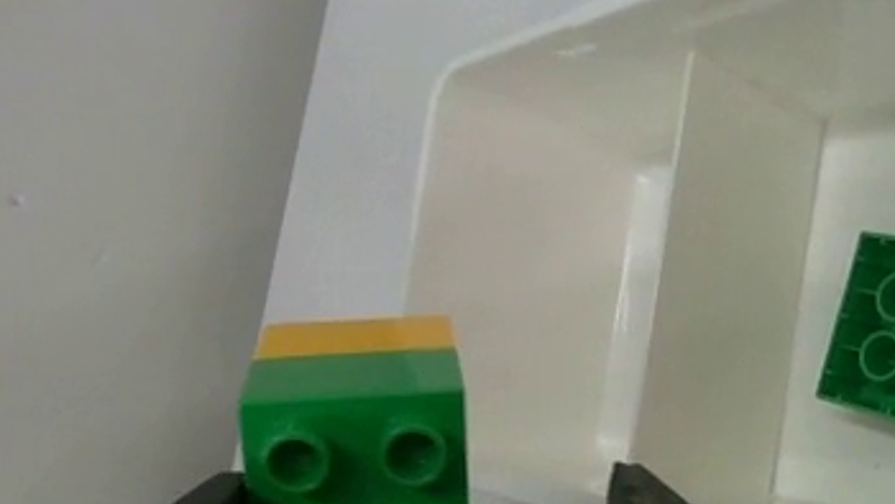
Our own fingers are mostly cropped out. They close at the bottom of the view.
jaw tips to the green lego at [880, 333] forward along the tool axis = 3.7in
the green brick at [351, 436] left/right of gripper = left
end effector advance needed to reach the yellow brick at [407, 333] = 1.0in
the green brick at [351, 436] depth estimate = 5.4in
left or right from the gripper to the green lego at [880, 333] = right
